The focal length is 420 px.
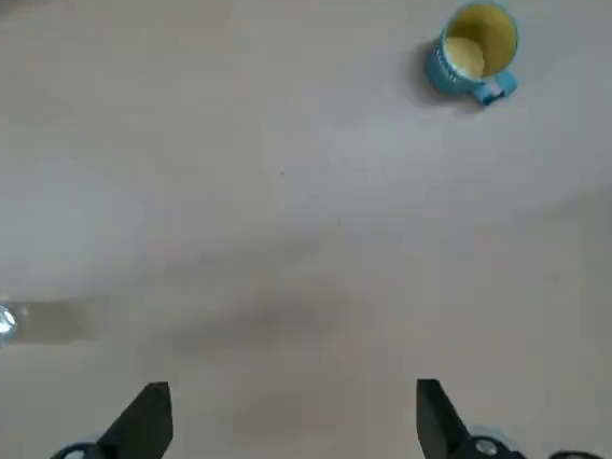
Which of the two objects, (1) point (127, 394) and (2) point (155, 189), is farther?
(1) point (127, 394)

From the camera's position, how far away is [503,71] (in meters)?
0.497

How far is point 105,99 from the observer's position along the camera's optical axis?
0.569 m

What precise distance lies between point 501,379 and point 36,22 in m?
0.792

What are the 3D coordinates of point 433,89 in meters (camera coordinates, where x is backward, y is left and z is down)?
(-0.531, -0.164, -0.179)

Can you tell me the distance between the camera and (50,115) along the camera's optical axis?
57.8cm

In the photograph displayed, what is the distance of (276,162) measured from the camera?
0.558m

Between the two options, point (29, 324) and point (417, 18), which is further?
point (29, 324)

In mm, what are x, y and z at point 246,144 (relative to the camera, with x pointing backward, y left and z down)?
(-559, 79, -112)

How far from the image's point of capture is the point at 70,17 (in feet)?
1.840

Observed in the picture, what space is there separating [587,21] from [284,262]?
0.490 m

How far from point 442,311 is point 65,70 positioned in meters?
0.603

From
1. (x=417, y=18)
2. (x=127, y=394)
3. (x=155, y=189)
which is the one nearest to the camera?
(x=417, y=18)

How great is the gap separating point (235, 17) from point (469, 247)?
428 millimetres

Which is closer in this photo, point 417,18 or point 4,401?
point 417,18

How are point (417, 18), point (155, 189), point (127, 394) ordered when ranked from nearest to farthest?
point (417, 18), point (155, 189), point (127, 394)

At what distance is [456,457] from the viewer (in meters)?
0.099

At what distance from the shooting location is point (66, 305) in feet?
1.991

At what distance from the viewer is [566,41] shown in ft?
1.678

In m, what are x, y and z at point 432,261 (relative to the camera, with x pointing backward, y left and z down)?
(-0.554, -0.170, 0.043)

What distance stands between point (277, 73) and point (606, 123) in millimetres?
425

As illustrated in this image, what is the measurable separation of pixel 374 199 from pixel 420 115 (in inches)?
4.85

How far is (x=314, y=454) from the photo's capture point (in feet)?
1.960
